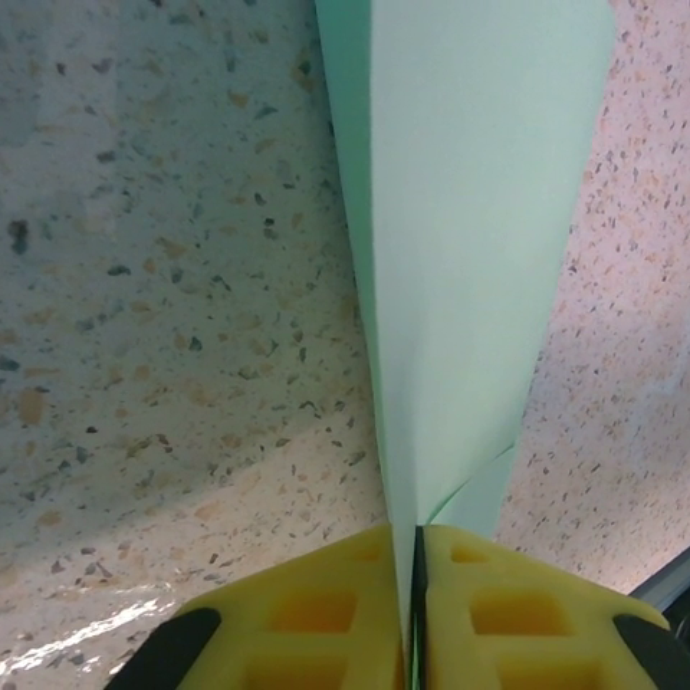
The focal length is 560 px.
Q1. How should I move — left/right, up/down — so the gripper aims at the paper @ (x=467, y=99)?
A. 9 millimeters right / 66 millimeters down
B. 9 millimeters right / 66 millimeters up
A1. B

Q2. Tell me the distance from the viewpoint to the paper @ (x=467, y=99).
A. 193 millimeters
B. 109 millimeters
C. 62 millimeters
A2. B

